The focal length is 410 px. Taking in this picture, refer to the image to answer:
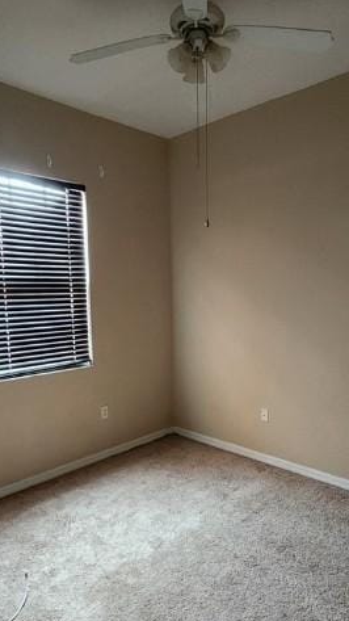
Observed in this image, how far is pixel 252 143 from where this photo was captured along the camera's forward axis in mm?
3255

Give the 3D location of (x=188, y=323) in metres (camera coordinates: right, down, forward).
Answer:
(0.12, 0.14, 3.79)

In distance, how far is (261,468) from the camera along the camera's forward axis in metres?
3.12

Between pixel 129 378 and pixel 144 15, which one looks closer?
pixel 144 15

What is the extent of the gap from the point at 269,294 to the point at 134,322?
118 cm

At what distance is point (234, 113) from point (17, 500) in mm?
3240

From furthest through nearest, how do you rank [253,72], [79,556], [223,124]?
1. [223,124]
2. [253,72]
3. [79,556]

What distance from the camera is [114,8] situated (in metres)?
2.12

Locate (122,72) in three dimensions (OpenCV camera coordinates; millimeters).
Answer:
(-319, -1430, 2696)

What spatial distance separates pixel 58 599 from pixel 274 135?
316cm

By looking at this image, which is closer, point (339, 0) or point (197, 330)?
point (339, 0)

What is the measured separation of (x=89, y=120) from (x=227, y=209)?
49.0 inches

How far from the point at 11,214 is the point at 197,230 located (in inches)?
60.1

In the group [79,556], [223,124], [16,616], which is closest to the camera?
[16,616]

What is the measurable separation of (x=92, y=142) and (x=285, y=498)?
2.95 m

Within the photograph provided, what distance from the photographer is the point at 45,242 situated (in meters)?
3.04

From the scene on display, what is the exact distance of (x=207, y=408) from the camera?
364 cm

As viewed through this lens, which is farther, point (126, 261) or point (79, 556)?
point (126, 261)

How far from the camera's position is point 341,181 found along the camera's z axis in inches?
110

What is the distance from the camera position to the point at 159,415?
3830mm

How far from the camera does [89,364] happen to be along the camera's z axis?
329 centimetres

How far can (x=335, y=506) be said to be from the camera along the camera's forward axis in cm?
254

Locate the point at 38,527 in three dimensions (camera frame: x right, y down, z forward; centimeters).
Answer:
(-81, 130, 234)
